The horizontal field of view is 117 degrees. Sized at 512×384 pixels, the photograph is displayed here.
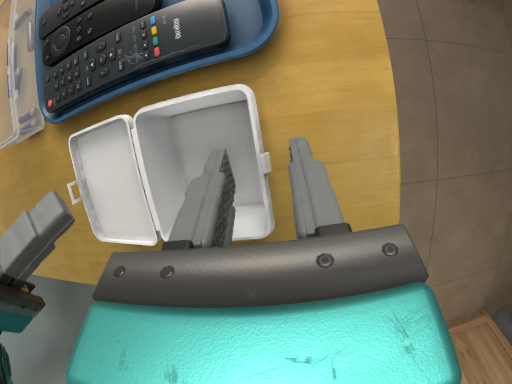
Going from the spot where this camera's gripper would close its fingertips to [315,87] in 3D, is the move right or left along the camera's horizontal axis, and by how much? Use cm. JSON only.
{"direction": "right", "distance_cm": 4.5}

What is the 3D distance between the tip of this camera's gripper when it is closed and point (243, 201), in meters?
0.074

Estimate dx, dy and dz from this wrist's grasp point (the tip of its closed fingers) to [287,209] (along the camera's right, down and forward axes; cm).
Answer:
(2.5, 3.3, 6.8)

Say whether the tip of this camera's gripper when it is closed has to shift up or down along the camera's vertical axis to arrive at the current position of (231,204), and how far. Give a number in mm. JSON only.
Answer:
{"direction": "down", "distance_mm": 25}

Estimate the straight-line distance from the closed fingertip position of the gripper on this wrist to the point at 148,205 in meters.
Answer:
0.092

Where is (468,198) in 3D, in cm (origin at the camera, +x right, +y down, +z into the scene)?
(100.9, 3.1, 89.4)

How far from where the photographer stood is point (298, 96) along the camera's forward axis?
0.627 ft

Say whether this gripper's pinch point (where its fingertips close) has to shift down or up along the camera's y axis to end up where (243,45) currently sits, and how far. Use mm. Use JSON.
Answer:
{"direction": "up", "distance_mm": 98}

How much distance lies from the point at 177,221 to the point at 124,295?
0.042 meters

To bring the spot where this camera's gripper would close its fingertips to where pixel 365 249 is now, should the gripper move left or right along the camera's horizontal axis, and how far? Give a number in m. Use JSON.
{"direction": "right", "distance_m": 0.026}

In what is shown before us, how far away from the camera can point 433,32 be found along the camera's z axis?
27.93 inches

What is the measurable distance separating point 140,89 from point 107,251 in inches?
7.66

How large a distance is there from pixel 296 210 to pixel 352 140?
131 millimetres

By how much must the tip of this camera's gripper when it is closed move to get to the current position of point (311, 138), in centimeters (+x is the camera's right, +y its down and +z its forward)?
(4.3, -2.6, 4.8)

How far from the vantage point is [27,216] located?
134 millimetres

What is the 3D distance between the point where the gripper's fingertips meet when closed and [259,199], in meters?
0.070

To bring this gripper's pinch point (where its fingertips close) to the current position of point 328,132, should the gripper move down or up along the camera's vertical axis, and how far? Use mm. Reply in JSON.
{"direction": "up", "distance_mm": 31}

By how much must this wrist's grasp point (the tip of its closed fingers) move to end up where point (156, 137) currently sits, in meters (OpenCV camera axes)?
(-0.081, -0.025, 0.032)

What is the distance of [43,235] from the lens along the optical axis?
13.5cm

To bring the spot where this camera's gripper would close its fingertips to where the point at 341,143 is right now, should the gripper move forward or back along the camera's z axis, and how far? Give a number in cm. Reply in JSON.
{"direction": "forward", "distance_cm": 4.5}
